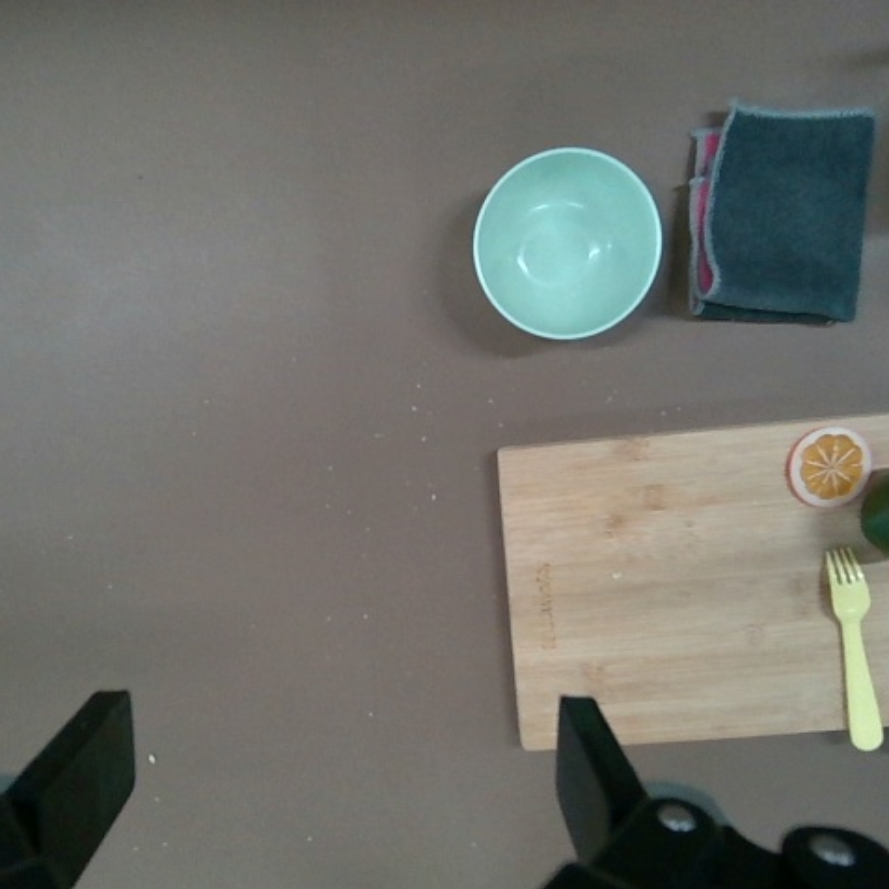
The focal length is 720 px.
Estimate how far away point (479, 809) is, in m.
0.585
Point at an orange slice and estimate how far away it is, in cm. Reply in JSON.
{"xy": [832, 457], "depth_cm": 50.3}
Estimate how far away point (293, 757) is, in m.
0.588
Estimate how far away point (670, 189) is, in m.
0.502
